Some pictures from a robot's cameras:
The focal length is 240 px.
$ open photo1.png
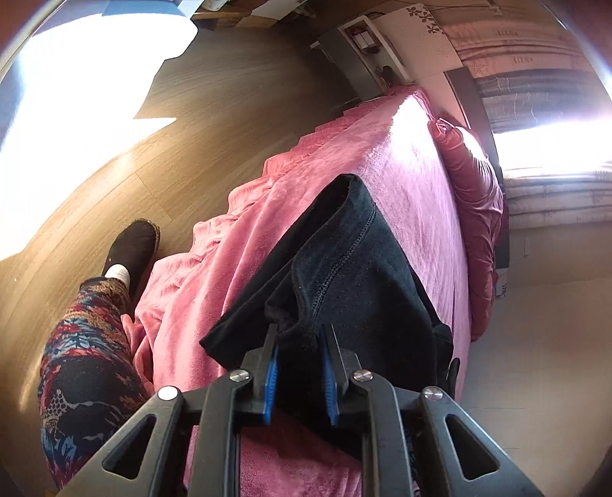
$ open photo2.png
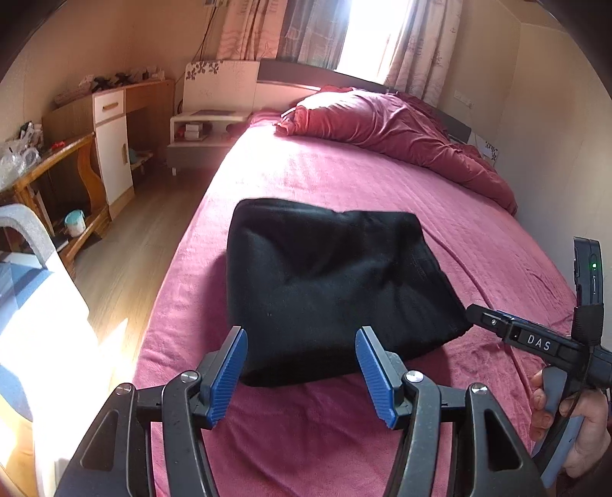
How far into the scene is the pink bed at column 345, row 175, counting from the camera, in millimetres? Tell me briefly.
639 millimetres from the camera.
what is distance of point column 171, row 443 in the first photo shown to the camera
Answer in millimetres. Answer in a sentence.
It's 44 millimetres away.
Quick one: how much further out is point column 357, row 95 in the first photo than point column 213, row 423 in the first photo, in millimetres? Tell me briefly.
About 1099 millimetres.
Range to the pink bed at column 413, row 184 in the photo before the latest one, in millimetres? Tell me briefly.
397 millimetres.
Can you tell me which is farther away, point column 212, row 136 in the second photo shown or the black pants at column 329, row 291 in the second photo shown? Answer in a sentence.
I'd go with point column 212, row 136 in the second photo shown.
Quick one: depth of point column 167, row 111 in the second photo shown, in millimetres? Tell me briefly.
Looks like 1364 millimetres.
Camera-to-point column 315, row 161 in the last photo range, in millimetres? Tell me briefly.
Somewhere near 688 millimetres.
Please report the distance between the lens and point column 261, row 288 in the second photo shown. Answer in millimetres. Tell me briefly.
About 213 millimetres from the camera.
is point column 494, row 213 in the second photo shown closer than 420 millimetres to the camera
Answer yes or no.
no
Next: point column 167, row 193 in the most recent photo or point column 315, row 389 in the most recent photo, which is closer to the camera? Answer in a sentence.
Point column 315, row 389 in the most recent photo is nearer the lens.
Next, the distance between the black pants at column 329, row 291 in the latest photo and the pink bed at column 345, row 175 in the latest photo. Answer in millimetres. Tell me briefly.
Around 513 millimetres.
